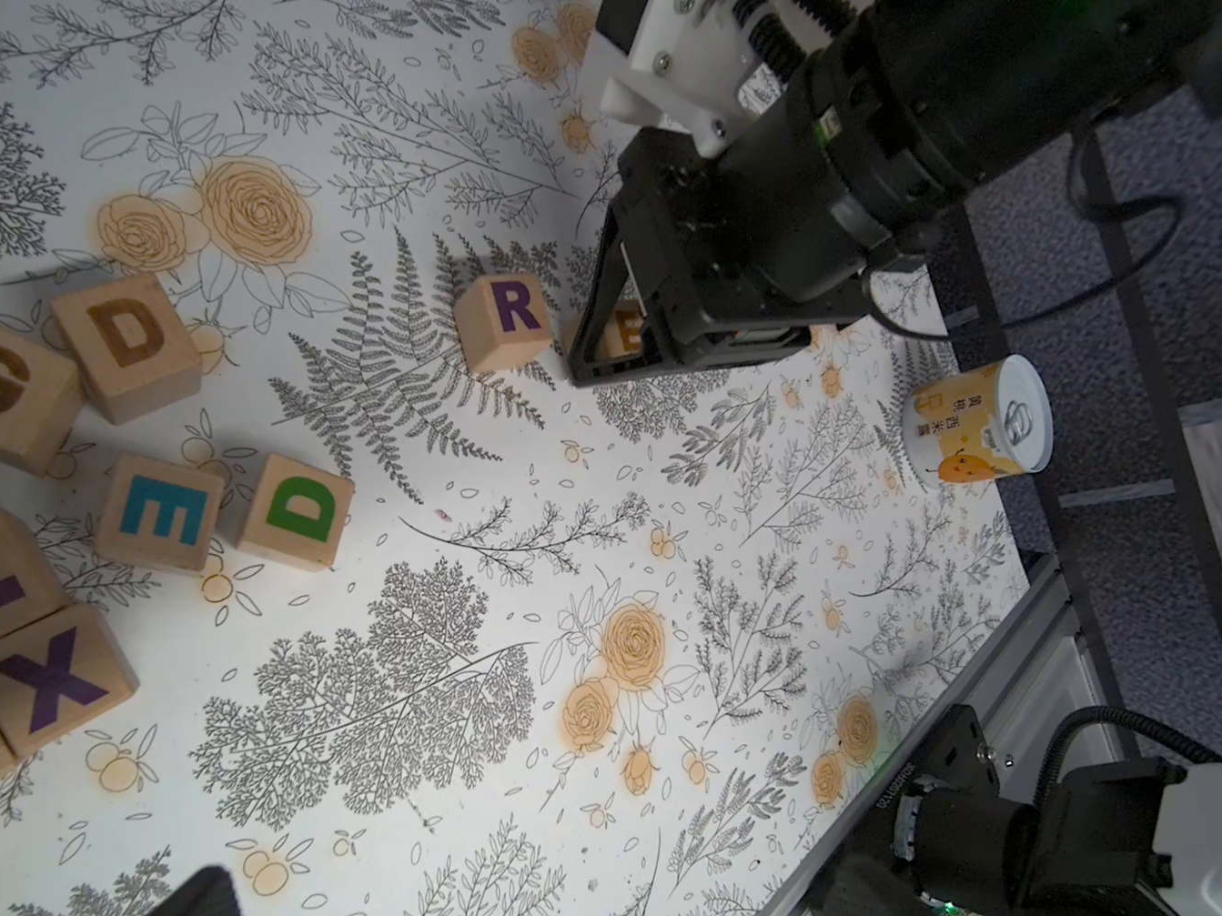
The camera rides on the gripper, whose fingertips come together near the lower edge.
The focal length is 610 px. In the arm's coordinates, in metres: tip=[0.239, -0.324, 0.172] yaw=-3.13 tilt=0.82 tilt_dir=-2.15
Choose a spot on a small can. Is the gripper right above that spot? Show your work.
Small can: at (977, 422)
Going straight down, the gripper lands at: (313, 757)
Error right in the image ~ 0.398 m
Error up in the image ~ 0.177 m
Image right, in the arm's axes = (cos(yaw), sin(yaw)) = (cos(-3.13), sin(-3.13)) = (-1.000, -0.012)
Image up, in the arm's axes = (-sin(yaw), cos(yaw)) = (0.012, -1.000)
Move = error right * image right + error up * image up = 0.398 * (-1.000, -0.012) + 0.177 * (0.012, -1.000) = (-0.396, -0.182) m
Target = tip + move = (0.239, -0.324) + (-0.396, -0.182) = (-0.157, -0.506) m
Length of the move = sqrt((-0.396)**2 + (-0.182)**2) = 0.436 m
Lined up (within 0.02 m)? 0.436 >= 0.02, so no
